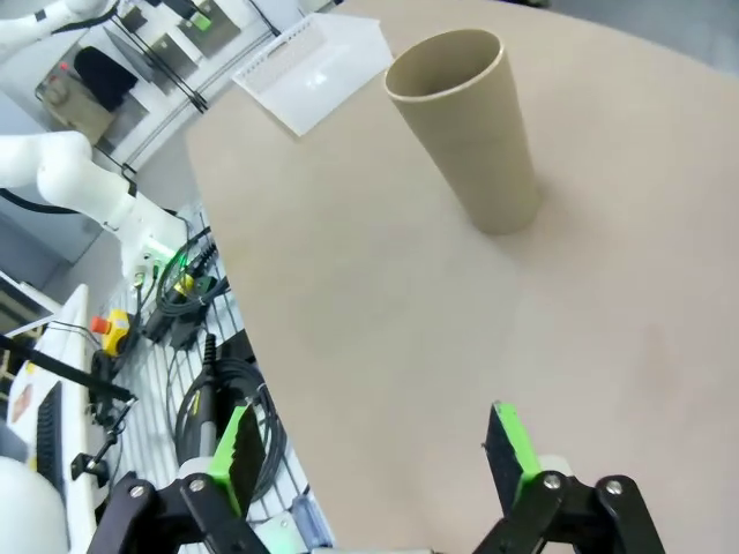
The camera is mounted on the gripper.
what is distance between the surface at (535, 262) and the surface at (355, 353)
About 7 in

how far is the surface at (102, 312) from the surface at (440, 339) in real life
About 41 in

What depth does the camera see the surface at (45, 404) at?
About 32 in

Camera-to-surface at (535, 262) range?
About 13 in

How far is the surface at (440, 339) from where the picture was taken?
About 13 in

